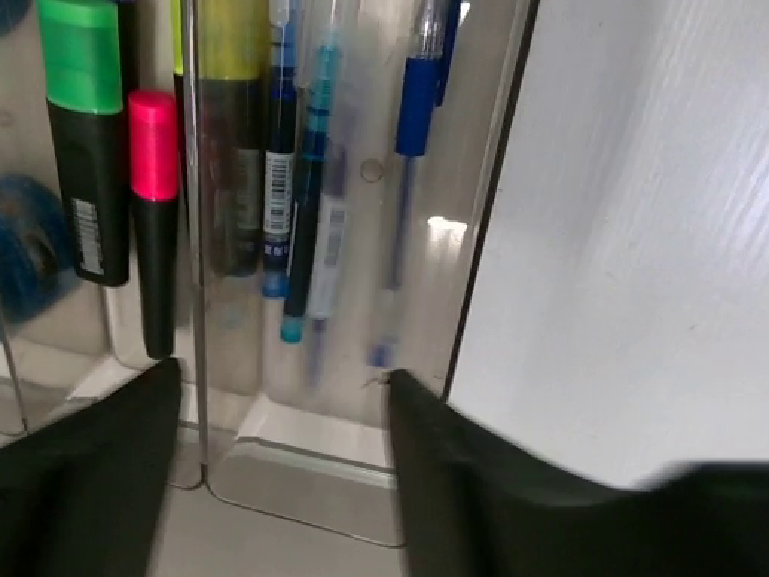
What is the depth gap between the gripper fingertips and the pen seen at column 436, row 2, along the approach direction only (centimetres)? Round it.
10 centimetres
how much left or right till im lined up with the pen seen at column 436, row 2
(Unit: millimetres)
Right by 44 millimetres
